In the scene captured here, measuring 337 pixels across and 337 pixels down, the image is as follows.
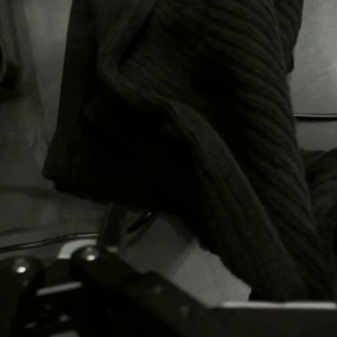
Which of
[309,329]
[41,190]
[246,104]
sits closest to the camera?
[309,329]

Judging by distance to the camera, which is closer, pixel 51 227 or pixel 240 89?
pixel 240 89

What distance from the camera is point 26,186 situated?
0.31 meters

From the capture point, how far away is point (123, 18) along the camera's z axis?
242 mm

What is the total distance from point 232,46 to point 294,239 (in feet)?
0.30

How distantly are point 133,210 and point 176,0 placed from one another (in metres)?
0.15

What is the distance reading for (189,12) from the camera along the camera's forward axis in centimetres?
23.6

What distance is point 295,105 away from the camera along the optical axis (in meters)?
0.29

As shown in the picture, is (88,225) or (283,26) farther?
(88,225)

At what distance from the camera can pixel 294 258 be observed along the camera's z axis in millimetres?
145

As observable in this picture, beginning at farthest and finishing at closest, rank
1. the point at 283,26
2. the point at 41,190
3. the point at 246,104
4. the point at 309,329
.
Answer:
the point at 41,190 > the point at 283,26 > the point at 246,104 > the point at 309,329

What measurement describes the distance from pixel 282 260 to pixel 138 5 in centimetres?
18.2

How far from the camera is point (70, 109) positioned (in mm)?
301

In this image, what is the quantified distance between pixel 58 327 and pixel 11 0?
0.29 metres

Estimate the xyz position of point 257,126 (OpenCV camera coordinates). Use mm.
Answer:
(37, -17, 164)

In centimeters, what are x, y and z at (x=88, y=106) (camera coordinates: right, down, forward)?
(-5.7, -4.4, 28.1)

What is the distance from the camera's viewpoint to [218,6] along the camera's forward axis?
19.8 centimetres

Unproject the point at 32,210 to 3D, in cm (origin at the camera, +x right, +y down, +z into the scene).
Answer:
(-11.0, 3.4, 31.3)

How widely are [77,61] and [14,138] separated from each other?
0.08 m

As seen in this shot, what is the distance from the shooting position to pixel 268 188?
0.511 feet

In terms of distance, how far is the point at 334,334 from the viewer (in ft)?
0.28

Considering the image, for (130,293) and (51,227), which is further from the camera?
(51,227)

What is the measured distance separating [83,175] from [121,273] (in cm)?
19.3
